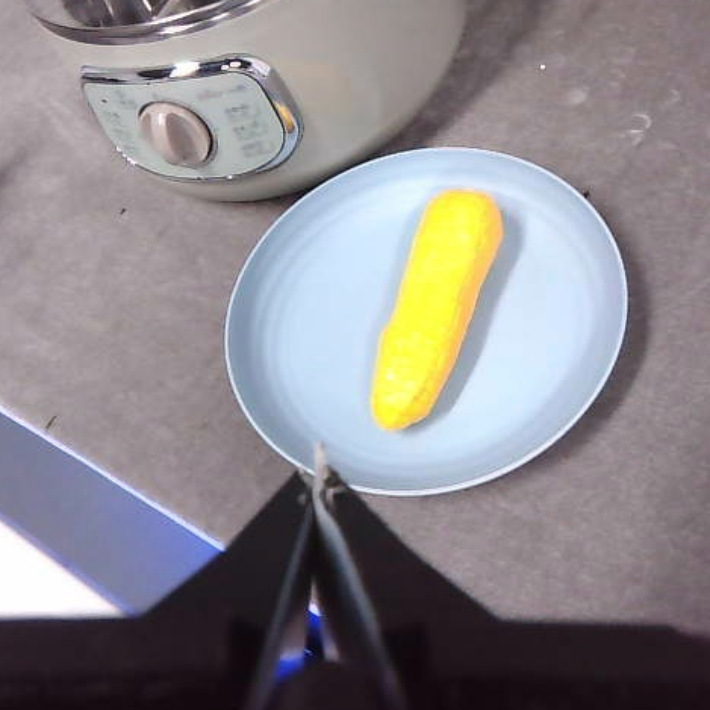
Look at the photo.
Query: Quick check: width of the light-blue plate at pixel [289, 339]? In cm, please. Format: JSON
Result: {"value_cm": 20}
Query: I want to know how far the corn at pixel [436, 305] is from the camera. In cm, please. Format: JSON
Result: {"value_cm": 32}
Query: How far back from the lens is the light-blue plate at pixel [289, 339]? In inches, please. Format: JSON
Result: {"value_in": 15}
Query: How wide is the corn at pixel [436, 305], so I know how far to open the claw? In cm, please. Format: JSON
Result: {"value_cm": 4}
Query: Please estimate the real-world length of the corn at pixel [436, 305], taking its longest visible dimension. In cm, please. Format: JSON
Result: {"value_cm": 13}
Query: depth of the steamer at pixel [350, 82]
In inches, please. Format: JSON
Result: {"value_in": 14}
